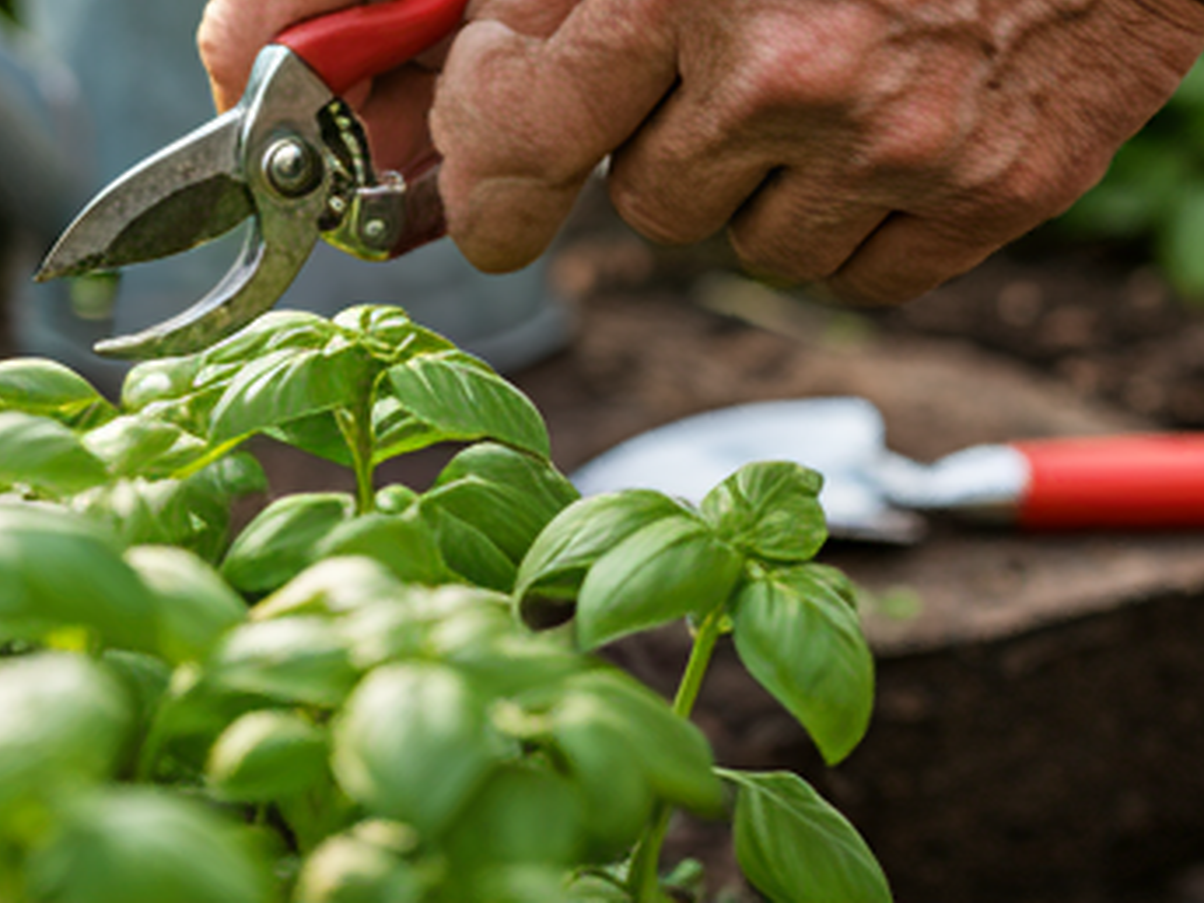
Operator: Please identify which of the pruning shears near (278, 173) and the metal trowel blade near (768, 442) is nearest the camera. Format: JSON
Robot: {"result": "pruning shears"}
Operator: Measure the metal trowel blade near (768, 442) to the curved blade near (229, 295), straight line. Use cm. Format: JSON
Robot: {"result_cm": 32.8}
